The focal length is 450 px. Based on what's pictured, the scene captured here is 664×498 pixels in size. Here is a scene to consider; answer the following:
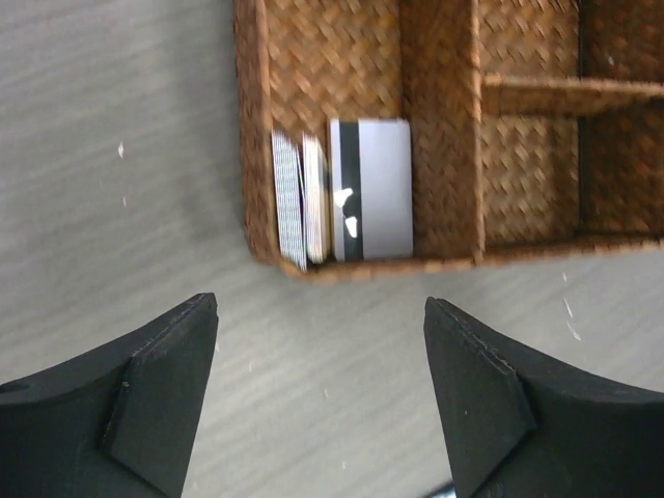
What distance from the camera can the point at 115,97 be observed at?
0.792 ft

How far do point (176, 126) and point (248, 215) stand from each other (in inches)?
2.55

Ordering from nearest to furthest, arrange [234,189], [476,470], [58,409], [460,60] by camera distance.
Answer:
[58,409] < [476,470] < [460,60] < [234,189]

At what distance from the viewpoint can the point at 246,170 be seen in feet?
0.815

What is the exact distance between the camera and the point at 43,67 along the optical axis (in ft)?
0.753

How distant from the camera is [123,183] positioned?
24.6cm

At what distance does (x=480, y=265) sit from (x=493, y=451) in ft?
0.497

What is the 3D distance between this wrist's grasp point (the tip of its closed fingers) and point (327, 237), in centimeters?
12.9

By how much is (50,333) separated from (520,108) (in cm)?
32.0

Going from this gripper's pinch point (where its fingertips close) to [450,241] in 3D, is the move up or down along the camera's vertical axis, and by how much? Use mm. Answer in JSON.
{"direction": "up", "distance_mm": 23}

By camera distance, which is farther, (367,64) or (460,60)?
(367,64)

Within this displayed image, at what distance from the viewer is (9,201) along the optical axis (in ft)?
0.751

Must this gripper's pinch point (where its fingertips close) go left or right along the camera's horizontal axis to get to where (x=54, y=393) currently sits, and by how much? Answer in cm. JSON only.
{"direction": "left", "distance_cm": 3.8}

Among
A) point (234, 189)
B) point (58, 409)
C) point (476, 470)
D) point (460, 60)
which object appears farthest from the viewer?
point (234, 189)

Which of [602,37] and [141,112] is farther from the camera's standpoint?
[602,37]

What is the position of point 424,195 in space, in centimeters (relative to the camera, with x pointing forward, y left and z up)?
(28.1, -5.8, 3.3)

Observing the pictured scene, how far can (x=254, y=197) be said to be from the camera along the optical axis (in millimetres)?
234

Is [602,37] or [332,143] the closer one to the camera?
[332,143]

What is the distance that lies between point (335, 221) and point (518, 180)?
0.491 ft

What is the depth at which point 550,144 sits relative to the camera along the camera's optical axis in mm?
338

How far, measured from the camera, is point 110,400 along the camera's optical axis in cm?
7.7

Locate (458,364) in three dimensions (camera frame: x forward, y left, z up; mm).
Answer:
(112, -31, -29)

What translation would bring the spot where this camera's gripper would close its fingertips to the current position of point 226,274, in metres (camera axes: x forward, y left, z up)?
(0.118, 0.058, 0.004)

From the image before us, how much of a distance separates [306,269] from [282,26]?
15.4cm

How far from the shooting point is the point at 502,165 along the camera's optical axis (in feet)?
1.069

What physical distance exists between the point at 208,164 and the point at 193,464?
180 millimetres

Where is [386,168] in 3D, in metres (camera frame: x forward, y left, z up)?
(0.284, -0.034, 0.051)
